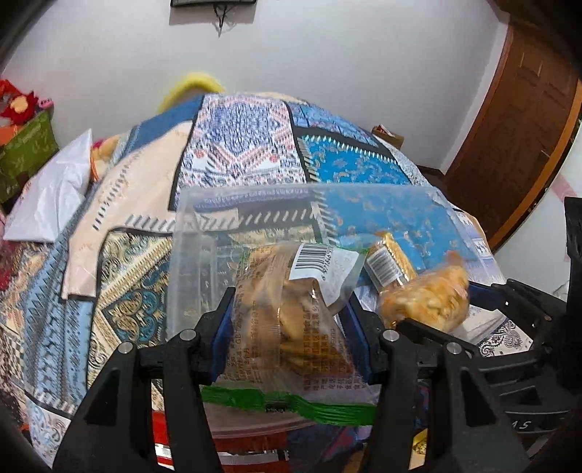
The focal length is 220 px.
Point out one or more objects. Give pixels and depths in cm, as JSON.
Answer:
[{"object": "green-edged packet", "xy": [291, 320], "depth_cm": 8.3}]

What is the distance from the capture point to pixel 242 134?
317 millimetres

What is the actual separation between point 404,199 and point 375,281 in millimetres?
164

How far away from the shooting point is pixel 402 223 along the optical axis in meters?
0.266

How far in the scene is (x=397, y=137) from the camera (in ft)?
3.541

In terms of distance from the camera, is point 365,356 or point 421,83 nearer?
point 365,356

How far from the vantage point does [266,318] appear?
0.085 metres

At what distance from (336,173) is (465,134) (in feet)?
6.607

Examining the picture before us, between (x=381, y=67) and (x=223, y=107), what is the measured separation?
1210mm

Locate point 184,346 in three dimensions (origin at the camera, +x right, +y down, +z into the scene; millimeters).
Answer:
(-38, 40, 67)

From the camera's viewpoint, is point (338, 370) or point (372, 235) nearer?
point (338, 370)

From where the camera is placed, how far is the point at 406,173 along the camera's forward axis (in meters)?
0.398

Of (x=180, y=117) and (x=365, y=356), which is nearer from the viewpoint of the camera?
(x=365, y=356)

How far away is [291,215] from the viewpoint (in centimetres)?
24.7

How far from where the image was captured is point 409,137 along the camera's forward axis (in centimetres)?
144.3

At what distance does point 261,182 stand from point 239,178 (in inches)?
1.27

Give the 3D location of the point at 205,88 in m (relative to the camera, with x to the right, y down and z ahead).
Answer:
(-0.437, -0.745, 0.899)

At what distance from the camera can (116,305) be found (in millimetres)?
159
